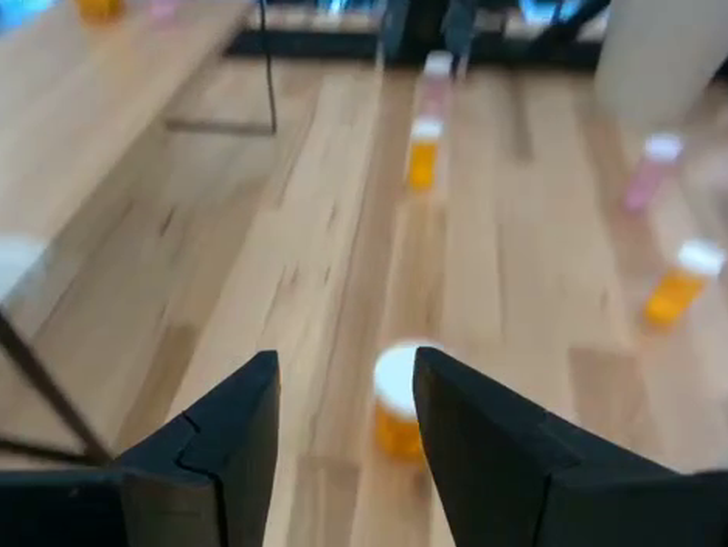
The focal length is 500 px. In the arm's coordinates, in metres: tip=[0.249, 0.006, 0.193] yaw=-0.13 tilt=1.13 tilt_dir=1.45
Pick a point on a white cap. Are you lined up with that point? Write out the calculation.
White cap: at (700, 255)
Spot straight below the gripper: below the image
Offset right in the image: about 0.253 m
Offset up in the image: about 0.181 m
Image right, in the arm's axes = (cos(yaw), sin(yaw)) = (cos(-0.13), sin(-0.13)) = (0.992, -0.130)
Image up, in the arm's axes = (-sin(yaw), cos(yaw)) = (0.130, 0.992)
Move = offset right * image right + offset up * image up = 0.253 * (0.992, -0.130) + 0.181 * (0.130, 0.992) = (0.275, 0.147) m
New position = tip + move = (0.249, 0.006) + (0.275, 0.147) = (0.524, 0.153) m
Length of the move = sqrt(0.275^2 + 0.147^2) = 0.312 m
Lined up (within 0.02 m)? 0.312 >= 0.02, so no
